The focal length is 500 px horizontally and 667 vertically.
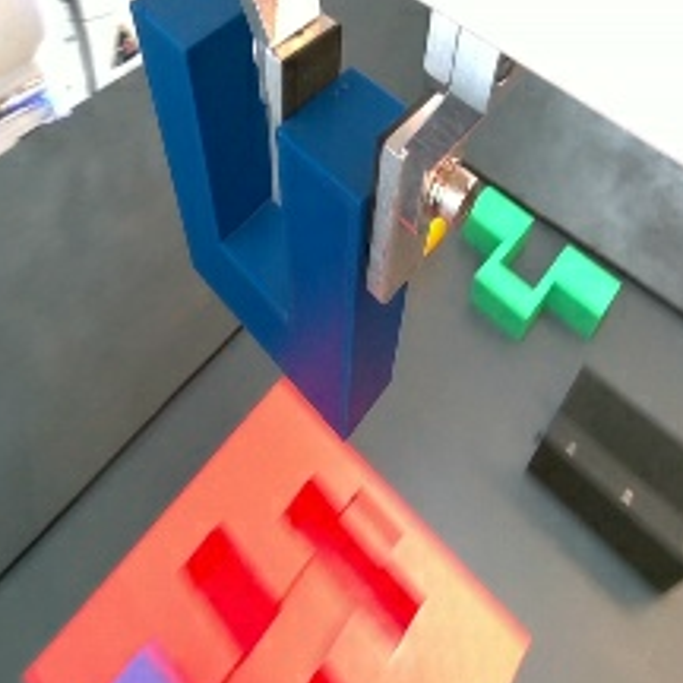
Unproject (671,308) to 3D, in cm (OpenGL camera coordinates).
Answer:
(34.8, 2.7, -53.8)

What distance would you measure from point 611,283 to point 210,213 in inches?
17.90

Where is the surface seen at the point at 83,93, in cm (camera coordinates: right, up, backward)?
(-28.9, 20.9, -53.2)

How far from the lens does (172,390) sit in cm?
45.4

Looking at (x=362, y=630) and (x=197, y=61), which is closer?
(x=197, y=61)

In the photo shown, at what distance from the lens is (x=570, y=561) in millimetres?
410

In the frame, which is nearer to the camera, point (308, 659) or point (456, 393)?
point (308, 659)

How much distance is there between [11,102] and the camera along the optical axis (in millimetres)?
577

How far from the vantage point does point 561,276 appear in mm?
514

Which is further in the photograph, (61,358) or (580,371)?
(580,371)

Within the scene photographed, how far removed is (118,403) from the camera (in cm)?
42.5

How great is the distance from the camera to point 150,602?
0.33 metres

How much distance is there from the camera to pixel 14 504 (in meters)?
0.38

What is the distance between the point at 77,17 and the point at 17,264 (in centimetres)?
22.6

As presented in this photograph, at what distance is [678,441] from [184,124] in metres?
0.43

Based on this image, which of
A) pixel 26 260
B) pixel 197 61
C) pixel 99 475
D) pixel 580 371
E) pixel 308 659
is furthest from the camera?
pixel 580 371

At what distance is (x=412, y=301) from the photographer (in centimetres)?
52.9

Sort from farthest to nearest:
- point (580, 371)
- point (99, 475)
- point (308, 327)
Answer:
point (580, 371) → point (99, 475) → point (308, 327)

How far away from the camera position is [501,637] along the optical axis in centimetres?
33.1

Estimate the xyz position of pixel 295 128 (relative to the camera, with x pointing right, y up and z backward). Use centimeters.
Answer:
(-1.3, 4.5, -13.6)

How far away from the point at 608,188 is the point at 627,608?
0.33 m

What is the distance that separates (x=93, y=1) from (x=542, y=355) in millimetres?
527

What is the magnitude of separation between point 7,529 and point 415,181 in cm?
40.7
